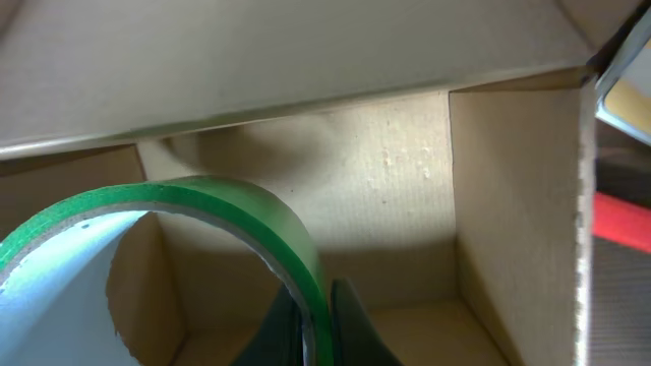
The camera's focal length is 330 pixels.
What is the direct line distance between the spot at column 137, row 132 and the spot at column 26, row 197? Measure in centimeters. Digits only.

16.0

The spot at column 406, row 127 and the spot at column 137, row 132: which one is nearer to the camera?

spot at column 137, row 132

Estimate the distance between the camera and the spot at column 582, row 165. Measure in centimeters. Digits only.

9.2

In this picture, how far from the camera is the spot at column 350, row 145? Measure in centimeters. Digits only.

19.2

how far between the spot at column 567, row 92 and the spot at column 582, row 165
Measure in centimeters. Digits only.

2.1

